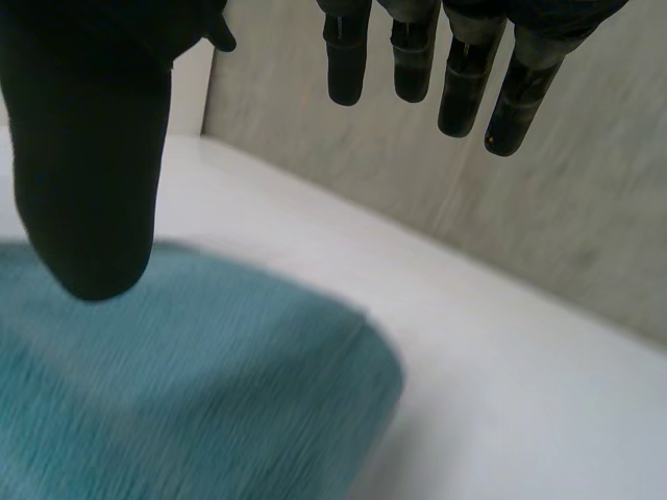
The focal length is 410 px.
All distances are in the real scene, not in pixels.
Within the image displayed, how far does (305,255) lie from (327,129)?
318mm

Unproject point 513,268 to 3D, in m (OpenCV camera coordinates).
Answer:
(0.272, 0.032, 0.607)

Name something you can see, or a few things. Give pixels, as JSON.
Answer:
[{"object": "towel", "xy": [199, 385]}]

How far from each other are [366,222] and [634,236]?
363mm

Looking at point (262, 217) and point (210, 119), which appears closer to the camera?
point (262, 217)

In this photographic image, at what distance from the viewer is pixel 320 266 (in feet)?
1.659

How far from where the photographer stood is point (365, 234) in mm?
624

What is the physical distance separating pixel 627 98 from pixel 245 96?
0.654 meters

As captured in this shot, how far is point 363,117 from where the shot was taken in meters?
0.703

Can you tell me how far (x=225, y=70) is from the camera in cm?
86.4

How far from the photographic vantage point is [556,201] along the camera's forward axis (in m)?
0.560

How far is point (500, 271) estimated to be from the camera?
618mm

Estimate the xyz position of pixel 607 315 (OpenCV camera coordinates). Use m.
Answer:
(0.374, 0.092, 0.548)

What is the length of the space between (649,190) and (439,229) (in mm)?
275

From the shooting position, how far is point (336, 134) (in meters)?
0.739

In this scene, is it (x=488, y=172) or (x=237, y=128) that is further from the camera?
(x=237, y=128)

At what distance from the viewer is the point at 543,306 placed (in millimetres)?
549
